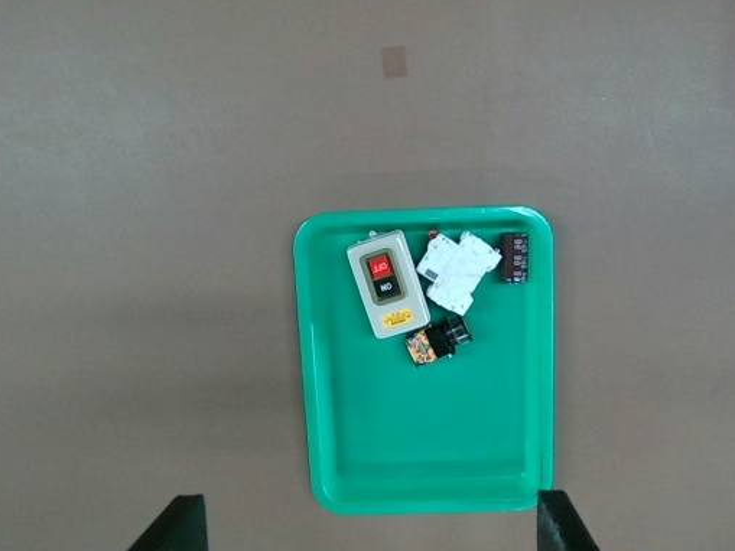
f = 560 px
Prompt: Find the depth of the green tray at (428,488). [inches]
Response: Its depth is about 24.5 inches.

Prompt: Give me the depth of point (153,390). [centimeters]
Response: I'd estimate 64.8 centimeters.

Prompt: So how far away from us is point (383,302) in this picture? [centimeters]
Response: 55.5 centimeters from the camera.

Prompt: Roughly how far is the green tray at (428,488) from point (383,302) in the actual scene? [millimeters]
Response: About 230 millimeters.

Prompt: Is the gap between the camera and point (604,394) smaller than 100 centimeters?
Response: yep

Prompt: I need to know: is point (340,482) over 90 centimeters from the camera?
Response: nope

